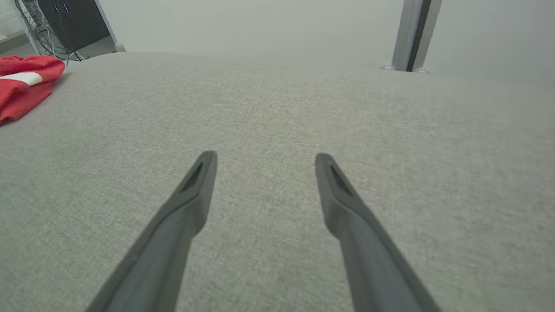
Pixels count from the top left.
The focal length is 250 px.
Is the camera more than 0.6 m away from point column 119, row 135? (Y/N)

N

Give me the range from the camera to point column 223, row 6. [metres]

0.642 m

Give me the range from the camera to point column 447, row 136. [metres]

0.200 m

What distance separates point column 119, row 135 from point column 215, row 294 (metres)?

0.185 m

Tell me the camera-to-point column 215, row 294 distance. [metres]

0.129 m

